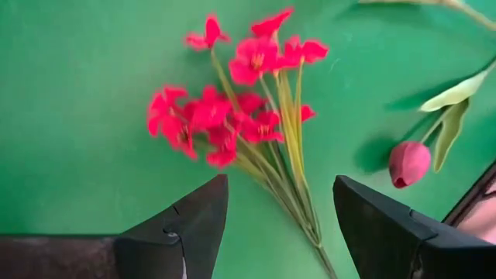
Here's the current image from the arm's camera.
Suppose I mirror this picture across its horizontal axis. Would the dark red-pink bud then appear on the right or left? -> Right
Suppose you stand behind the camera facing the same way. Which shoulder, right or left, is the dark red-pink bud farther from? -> Left
